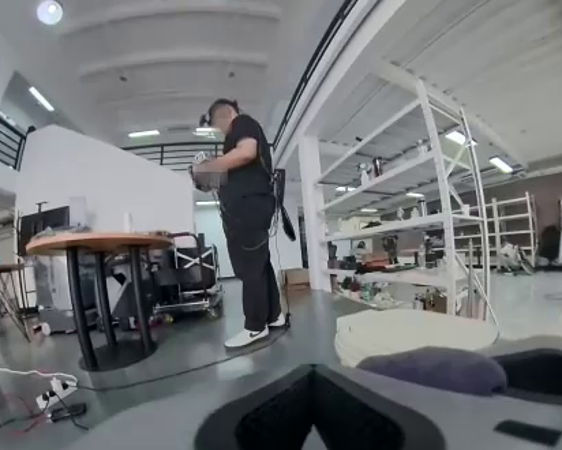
Comparing the surface at (352,139) and the cloth near (444,368), the more distant object is the surface at (352,139).
A straight line from the surface at (299,292) to the cloth near (444,368) would be 2.85 meters long.
The z-distance from the camera to the surface at (416,139) is 1.70 meters.
The distance from the camera to the surface at (315,141) comes out to 3.15 meters.
The surface at (255,109) sits deeper in the scene than the surface at (299,292), by 4.16 meters.
From where the picture was taken, the surface at (329,210) is about 2.78 meters away.
The z-distance from the camera to the surface at (416,102) is 1.20 meters.
